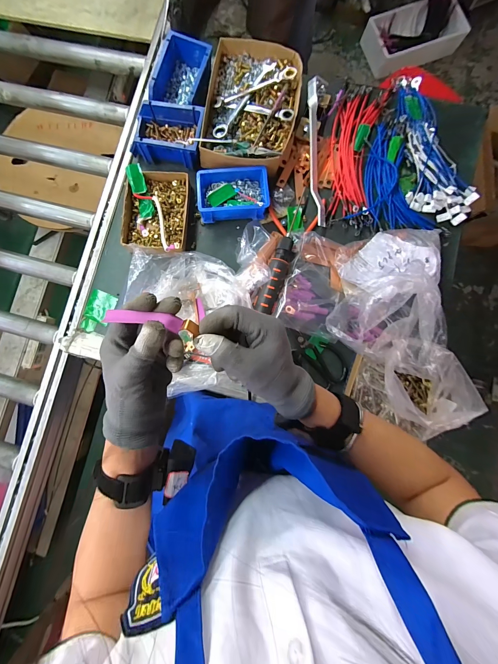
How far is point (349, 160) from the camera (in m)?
0.607
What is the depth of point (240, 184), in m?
0.566
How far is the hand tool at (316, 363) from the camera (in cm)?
57.0
